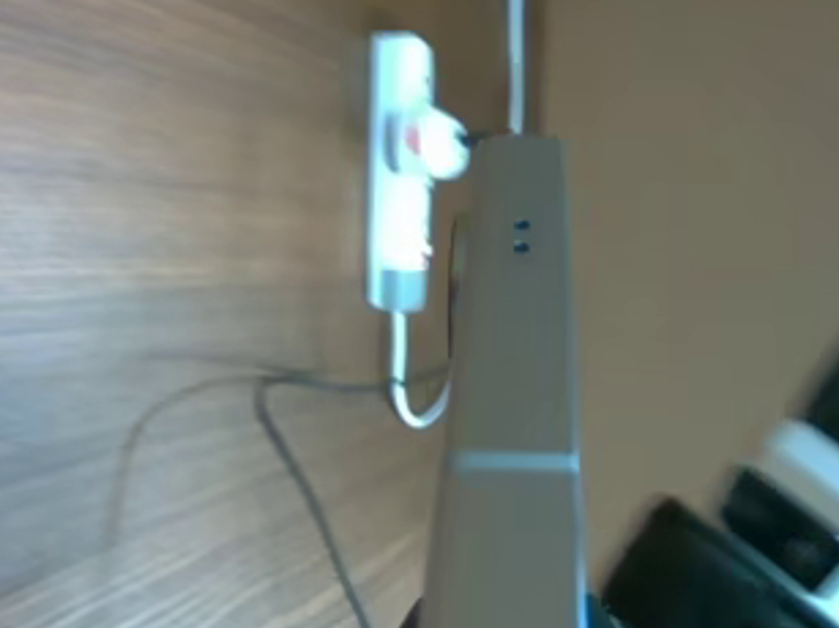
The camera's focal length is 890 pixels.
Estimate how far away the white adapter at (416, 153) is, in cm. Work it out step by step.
True size ≈ 20.4 cm
Endpoints: (416, 36), (416, 309)
Size in pixels = 309 − 36 = 273 px
Distance = focal length × true size / size in pixels = 890 × 20.4 / 273 = 66.5 cm
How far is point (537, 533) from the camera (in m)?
0.076
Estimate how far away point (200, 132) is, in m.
0.476
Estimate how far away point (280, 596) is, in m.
0.578
